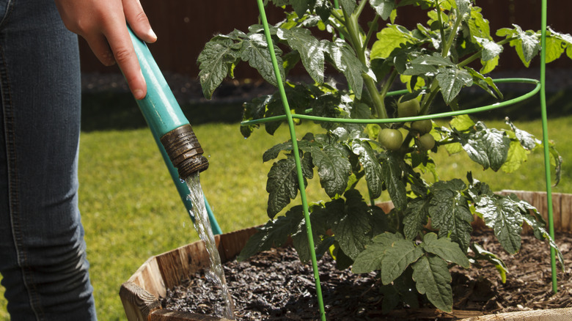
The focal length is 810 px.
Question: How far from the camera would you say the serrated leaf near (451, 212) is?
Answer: around 29.7 inches

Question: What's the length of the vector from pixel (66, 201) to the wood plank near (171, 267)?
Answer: around 5.6 inches

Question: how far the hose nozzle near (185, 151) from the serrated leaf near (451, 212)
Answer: around 10.2 inches

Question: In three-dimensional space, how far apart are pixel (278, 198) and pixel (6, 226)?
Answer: around 13.6 inches

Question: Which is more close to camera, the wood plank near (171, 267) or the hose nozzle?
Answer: the hose nozzle

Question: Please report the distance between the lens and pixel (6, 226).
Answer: around 34.8 inches

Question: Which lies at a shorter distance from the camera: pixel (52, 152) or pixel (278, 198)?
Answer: pixel (278, 198)

